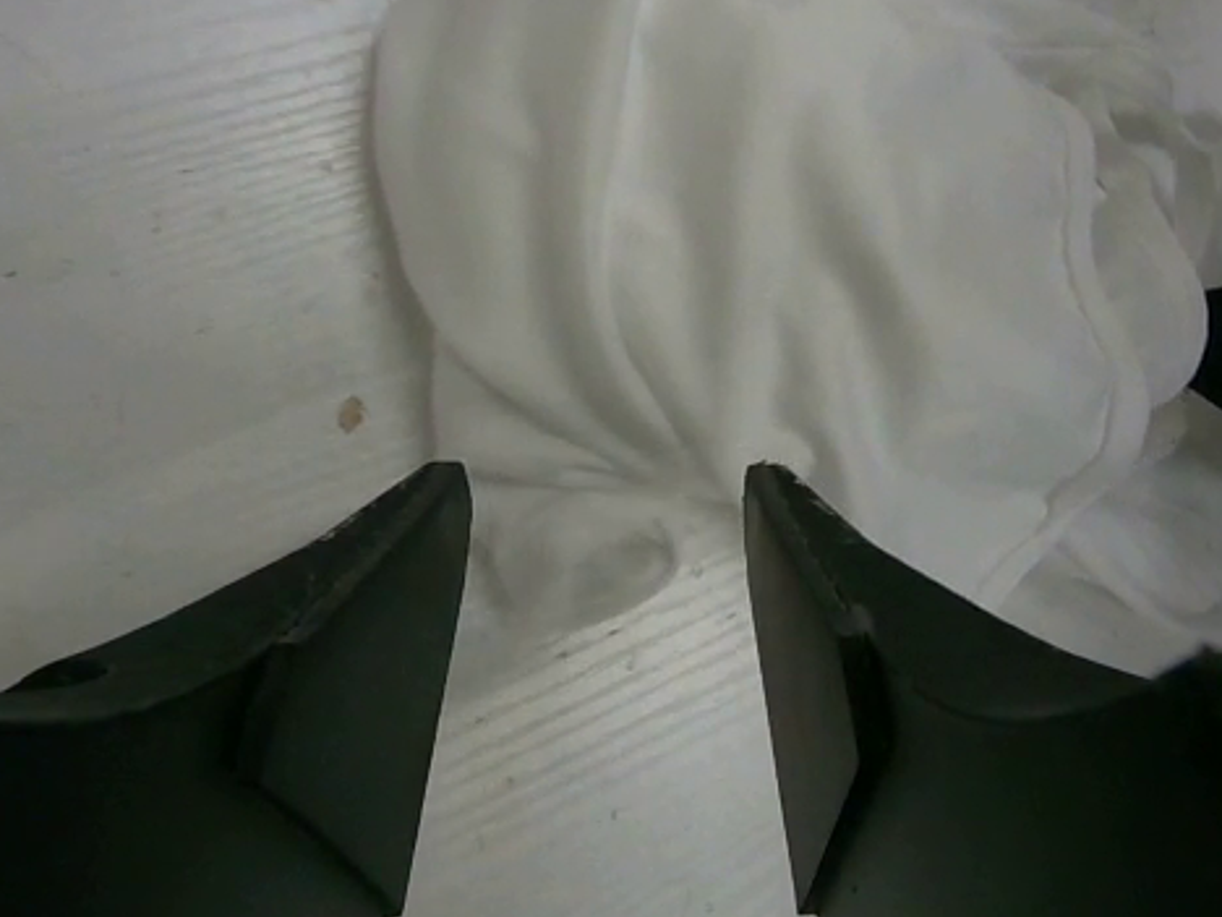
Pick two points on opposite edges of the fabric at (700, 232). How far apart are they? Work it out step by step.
Physical size ≈ 15.4 cm
Edge pixels: (395, 7), (1077, 511)
Size in the image = √((1077 − 395)² + (511 − 7)²) = 848 px
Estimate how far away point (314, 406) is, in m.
0.17
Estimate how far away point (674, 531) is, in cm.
18.4
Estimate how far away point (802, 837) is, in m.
0.11
